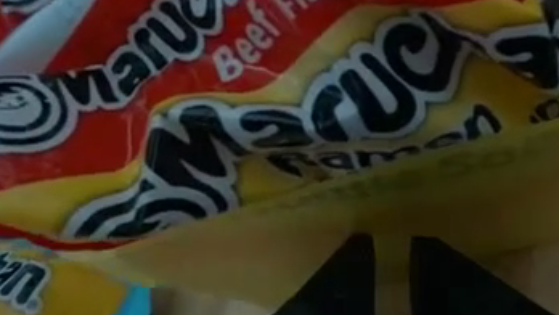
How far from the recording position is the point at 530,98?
7.8cm

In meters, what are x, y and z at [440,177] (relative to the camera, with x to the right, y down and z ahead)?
(0.028, 0.003, 0.088)

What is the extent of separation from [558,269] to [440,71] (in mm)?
70

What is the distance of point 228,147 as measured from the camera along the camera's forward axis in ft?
0.283

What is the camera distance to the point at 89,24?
0.290 ft

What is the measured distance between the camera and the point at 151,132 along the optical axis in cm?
8.8

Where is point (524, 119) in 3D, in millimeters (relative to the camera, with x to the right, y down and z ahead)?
(39, -6, 79)

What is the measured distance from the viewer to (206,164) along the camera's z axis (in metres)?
0.088

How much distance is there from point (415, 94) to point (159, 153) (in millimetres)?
42

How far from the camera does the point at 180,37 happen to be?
3.41 inches

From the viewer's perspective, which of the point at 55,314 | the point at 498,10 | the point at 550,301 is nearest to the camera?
the point at 498,10

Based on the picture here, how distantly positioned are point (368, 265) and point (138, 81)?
0.049m

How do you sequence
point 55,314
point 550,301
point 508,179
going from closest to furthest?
point 508,179 → point 550,301 → point 55,314

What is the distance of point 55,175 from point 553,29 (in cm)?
8.3

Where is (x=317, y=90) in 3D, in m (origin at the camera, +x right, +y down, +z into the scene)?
(0.006, -0.010, 0.079)

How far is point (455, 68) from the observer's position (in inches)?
2.99

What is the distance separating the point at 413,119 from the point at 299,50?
20 millimetres

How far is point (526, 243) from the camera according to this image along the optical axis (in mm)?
118

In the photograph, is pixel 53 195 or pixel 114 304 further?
pixel 114 304

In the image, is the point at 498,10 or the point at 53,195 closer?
the point at 498,10

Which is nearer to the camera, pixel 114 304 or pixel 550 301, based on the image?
pixel 550 301

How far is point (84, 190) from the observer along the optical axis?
0.092m
